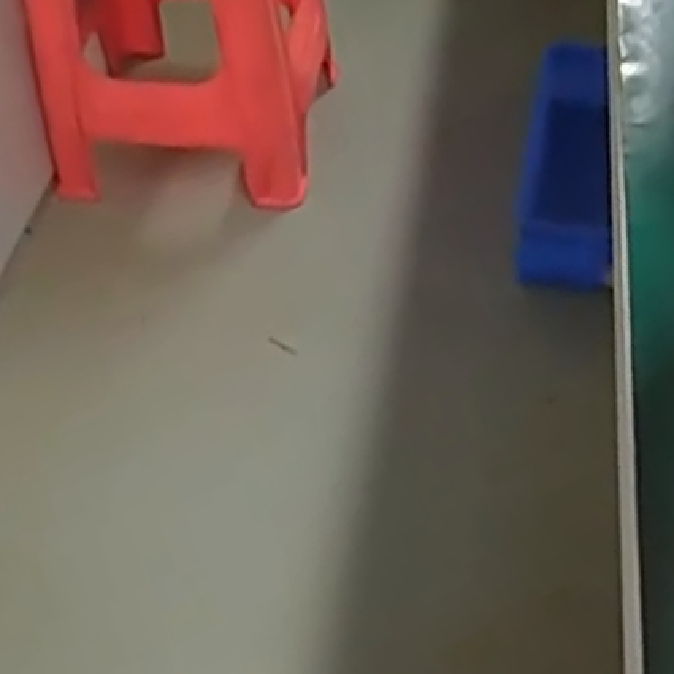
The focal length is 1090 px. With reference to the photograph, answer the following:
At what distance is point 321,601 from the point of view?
1233mm

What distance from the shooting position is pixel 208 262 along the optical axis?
153.7 centimetres

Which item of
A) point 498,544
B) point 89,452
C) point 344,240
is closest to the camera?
point 498,544

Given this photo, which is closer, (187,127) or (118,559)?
(118,559)

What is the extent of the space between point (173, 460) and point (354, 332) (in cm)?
27.2

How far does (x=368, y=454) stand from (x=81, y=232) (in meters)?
0.589

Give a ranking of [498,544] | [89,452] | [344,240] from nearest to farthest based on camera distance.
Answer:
[498,544]
[89,452]
[344,240]

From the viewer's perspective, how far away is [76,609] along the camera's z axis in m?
1.240

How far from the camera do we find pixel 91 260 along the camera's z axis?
157.5 cm

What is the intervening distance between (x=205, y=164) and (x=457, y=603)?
2.389ft

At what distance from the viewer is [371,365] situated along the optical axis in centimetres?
134.1

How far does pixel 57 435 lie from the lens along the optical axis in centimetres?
135.7

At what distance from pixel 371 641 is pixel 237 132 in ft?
2.259

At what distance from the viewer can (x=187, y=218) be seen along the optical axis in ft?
5.172

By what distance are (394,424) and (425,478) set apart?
0.077m

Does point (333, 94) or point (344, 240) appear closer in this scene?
point (344, 240)

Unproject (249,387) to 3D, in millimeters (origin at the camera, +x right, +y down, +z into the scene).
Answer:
(-108, 62, 1368)

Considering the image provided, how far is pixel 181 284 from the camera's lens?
152.0 cm

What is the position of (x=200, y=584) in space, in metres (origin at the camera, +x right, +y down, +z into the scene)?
(-0.152, 0.277, 1.258)

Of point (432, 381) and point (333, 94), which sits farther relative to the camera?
point (333, 94)

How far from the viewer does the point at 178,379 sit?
4.612 ft

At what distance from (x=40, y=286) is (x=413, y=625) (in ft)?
2.398

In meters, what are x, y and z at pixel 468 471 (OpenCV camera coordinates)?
(0.149, 0.152, 1.232)
